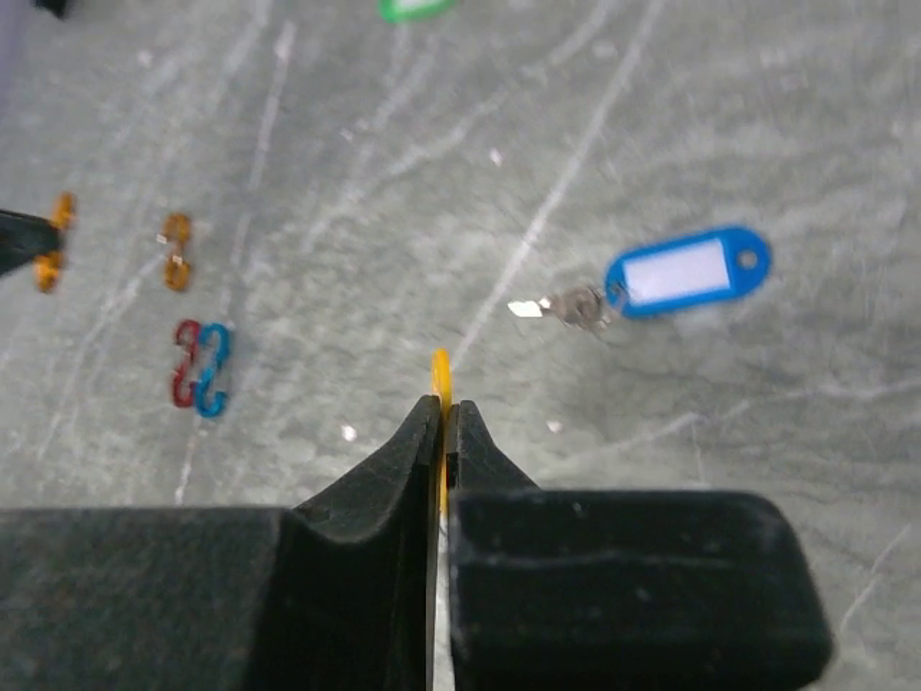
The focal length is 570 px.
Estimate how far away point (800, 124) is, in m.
0.164
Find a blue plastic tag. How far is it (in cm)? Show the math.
Location: (717, 265)
Endpoints: (606, 287), (769, 254)
Apparent span = sqrt((769 - 606)^2 + (287 - 254)^2) = 166 px
True span: about 4.9 cm
Depth = focal length * true span / apparent span = 570 * 4.9 / 166 = 16.8 cm
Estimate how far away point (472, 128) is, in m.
0.234
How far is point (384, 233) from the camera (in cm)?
25.3
